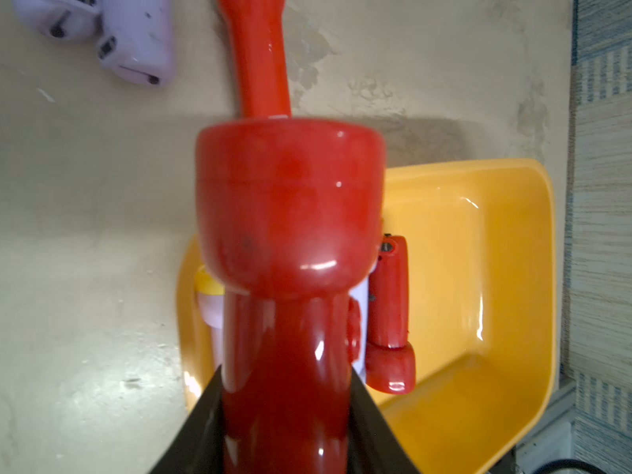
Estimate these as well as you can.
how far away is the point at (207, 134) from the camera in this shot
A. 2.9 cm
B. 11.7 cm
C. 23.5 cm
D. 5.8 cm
D.
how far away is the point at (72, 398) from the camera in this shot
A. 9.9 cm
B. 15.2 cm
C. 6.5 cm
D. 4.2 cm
B.
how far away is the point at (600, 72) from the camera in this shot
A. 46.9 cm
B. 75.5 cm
A.
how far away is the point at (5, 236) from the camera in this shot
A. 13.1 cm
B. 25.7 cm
A.
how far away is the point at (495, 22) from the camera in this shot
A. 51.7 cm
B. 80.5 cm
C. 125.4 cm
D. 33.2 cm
D.
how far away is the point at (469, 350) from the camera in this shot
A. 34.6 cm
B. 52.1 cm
A.
